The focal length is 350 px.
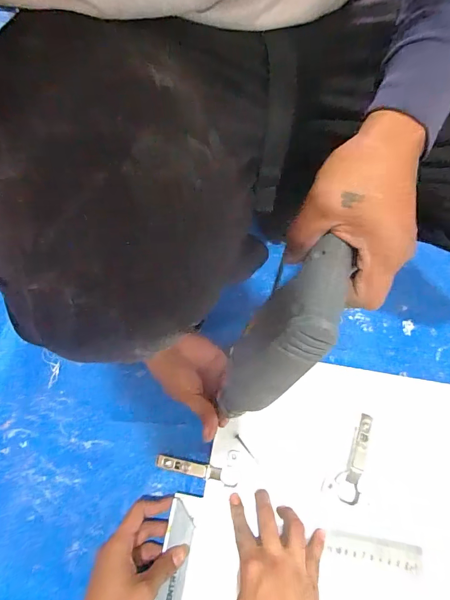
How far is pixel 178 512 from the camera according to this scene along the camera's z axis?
0.427 metres

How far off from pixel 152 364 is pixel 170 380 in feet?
0.096

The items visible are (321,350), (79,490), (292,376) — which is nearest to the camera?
(321,350)

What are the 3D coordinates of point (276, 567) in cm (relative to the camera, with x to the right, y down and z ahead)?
(5.1, 26.7, 34.7)

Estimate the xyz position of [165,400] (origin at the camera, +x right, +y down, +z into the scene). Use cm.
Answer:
(-8.7, 14.7, 51.0)

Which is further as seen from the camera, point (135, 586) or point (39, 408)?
point (39, 408)

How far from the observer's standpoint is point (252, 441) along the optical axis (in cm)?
46.7

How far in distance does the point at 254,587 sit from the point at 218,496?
11.9 centimetres

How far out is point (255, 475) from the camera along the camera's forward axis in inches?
17.73

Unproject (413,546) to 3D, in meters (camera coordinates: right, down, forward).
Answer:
(0.224, 0.292, 0.413)

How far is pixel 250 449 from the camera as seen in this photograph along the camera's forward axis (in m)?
0.462

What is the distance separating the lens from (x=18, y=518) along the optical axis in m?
0.448

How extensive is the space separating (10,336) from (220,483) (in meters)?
0.384

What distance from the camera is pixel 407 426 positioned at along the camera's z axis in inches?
18.60

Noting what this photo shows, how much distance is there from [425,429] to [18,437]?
563 mm

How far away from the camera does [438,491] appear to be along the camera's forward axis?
0.431m

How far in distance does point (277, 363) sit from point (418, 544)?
1.117ft

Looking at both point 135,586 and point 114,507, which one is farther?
point 114,507

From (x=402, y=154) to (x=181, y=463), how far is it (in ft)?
1.385

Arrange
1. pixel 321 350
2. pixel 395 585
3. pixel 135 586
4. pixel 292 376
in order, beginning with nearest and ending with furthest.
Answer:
pixel 321 350 < pixel 292 376 < pixel 135 586 < pixel 395 585

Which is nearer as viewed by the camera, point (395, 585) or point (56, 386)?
point (395, 585)

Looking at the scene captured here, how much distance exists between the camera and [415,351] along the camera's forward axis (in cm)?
53.4

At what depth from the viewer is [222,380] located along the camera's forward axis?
42.4cm
